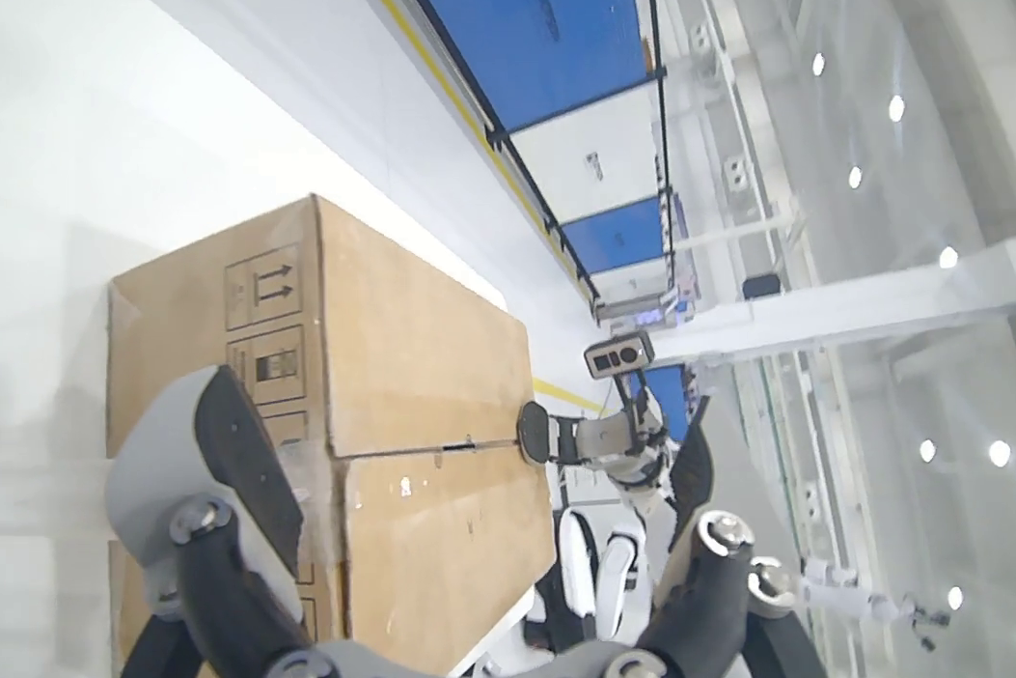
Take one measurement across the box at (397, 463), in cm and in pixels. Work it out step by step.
Actual span ≈ 33.7 cm
Edge pixels: (167, 255), (530, 583)
Span in the image = √((530 − 167)² + (583 − 255)²) = 489 px
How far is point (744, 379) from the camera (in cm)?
640.0
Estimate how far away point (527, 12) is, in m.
2.201
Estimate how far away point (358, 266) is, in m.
0.228
